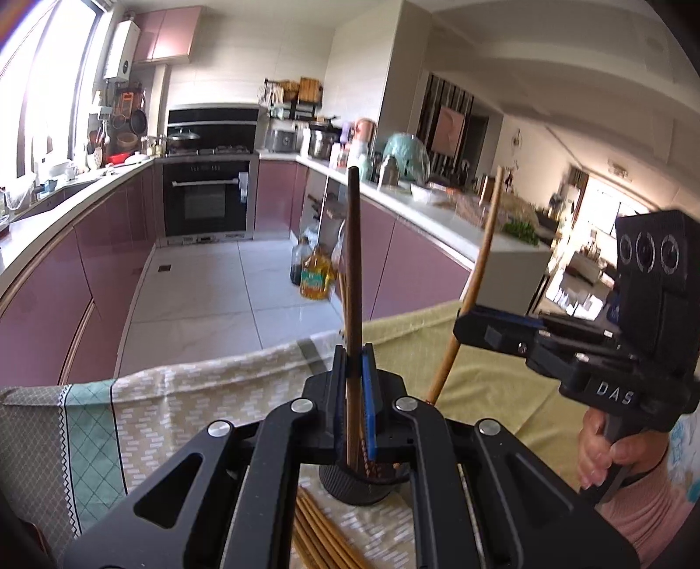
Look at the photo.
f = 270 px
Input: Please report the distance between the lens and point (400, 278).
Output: 1.06 m
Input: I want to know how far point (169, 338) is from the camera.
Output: 1.18 m
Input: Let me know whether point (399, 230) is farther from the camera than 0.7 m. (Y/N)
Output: Y
